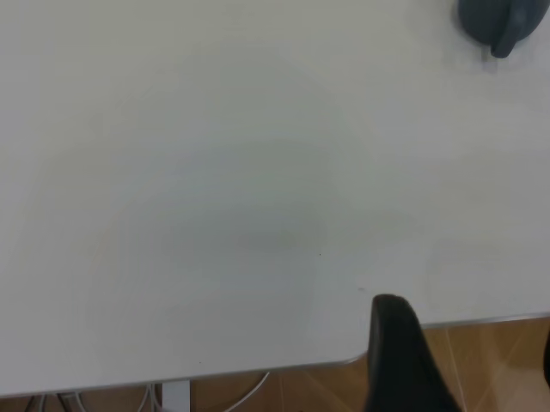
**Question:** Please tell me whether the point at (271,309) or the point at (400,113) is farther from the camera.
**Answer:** The point at (400,113)

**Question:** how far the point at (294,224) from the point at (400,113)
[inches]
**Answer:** Approx. 6.6 inches

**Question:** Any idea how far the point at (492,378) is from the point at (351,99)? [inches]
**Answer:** Approx. 42.0 inches

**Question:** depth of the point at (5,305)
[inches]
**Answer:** Approx. 18.2 inches

